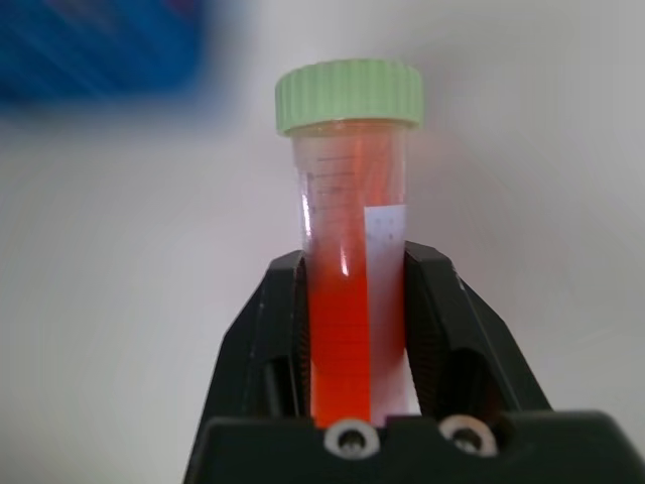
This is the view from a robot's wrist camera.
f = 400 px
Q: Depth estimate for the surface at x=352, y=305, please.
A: 8.3 centimetres.
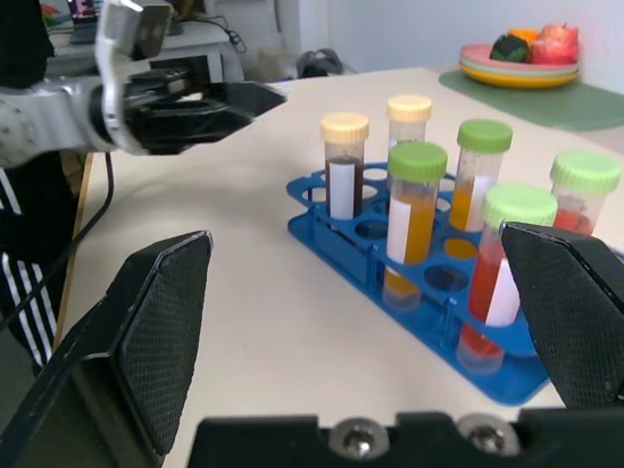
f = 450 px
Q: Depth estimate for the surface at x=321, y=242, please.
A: 36.0 centimetres.
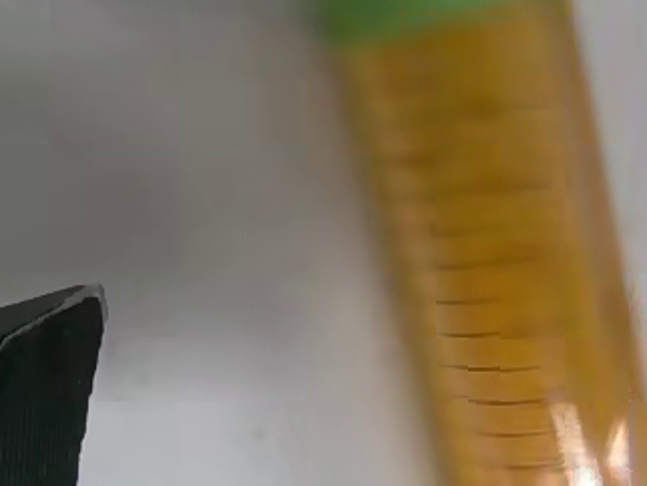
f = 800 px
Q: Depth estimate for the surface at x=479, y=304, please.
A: 11.5 centimetres.
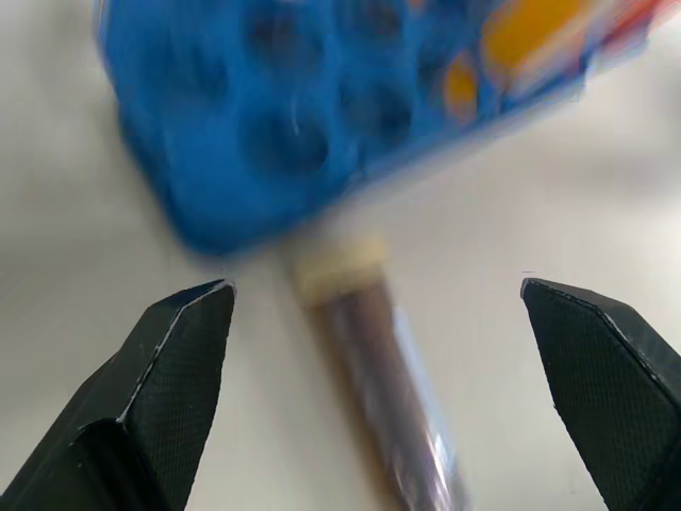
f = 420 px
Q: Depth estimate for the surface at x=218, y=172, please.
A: 12.4 centimetres.
